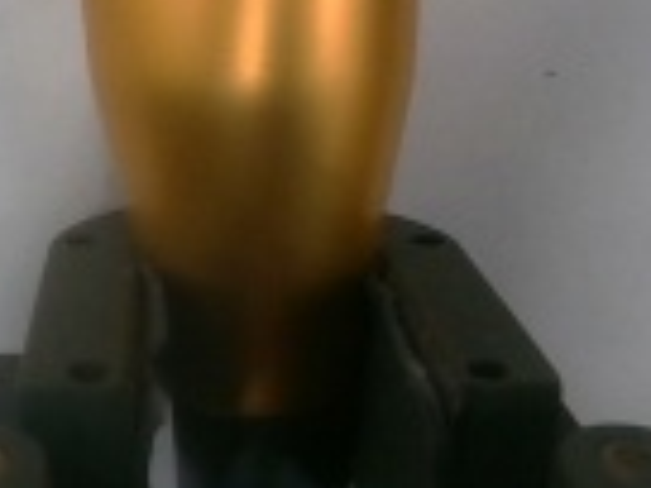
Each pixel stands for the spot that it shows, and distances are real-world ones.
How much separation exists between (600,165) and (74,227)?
54 mm

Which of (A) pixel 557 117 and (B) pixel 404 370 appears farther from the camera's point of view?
(A) pixel 557 117

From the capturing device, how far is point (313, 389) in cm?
8.0

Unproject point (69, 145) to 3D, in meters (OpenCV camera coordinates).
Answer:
(-0.025, -0.010, 0.100)

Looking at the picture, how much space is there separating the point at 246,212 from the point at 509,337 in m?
0.020

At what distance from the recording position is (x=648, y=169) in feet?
0.369

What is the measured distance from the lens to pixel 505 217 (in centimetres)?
11.0

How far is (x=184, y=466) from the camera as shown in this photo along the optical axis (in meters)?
0.084

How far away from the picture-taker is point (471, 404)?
69mm

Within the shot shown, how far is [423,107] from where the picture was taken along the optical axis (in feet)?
0.347

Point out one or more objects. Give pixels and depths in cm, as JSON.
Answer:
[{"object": "gold ferrule", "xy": [260, 93], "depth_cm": 7.0}]

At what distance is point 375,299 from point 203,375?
0.047ft

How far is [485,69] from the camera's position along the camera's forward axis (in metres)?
0.106

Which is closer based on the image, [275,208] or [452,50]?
[275,208]

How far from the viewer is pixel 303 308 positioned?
77 mm

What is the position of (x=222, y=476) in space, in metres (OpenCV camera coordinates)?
(-0.008, 0.018, 0.081)
